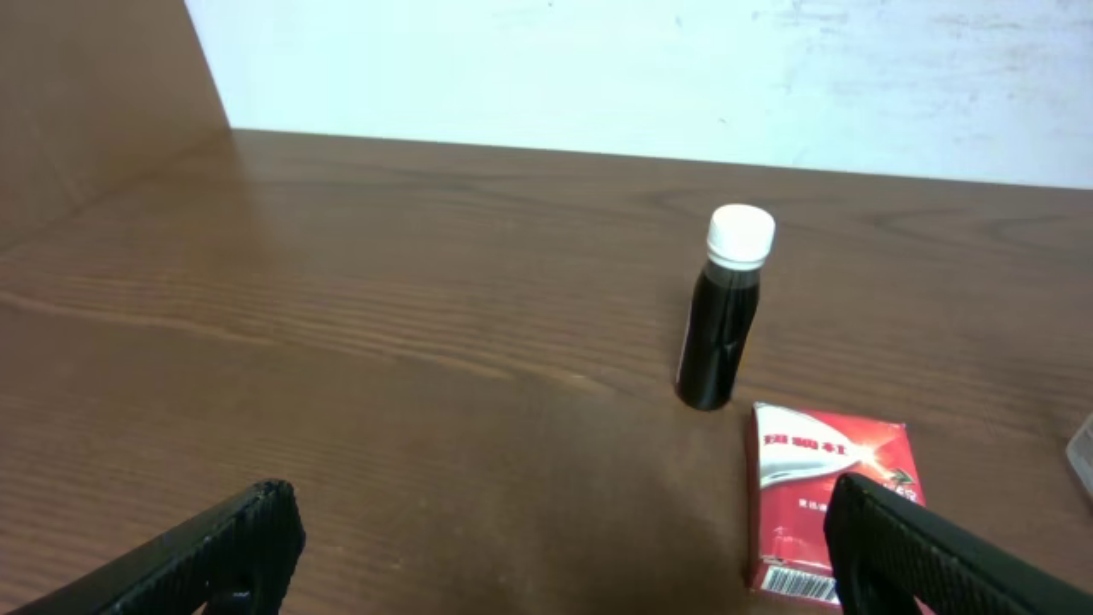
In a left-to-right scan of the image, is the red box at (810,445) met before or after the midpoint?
after
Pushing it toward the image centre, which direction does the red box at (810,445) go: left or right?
left
